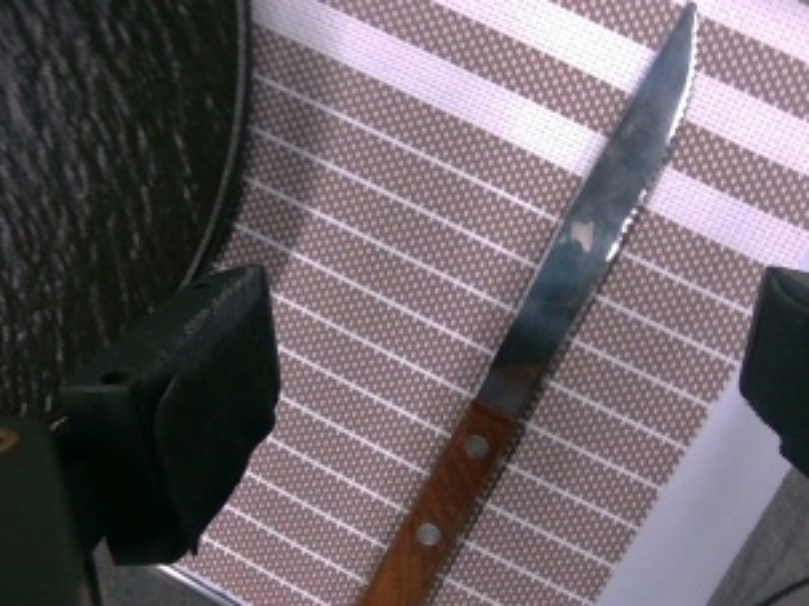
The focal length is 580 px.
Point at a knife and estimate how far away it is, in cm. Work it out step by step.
Pixel: (543, 321)
Endpoints: (514, 320), (561, 345)
Size in the image = sqrt((561 - 514)^2 + (345 - 320)^2) = 53 px
Real size: about 1.4 cm
Distance = focal length * real size / size in the image = 580 * 1.4 / 53 = 15.3 cm
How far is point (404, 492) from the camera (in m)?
0.164
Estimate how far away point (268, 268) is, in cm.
15.9
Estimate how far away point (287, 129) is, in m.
0.152
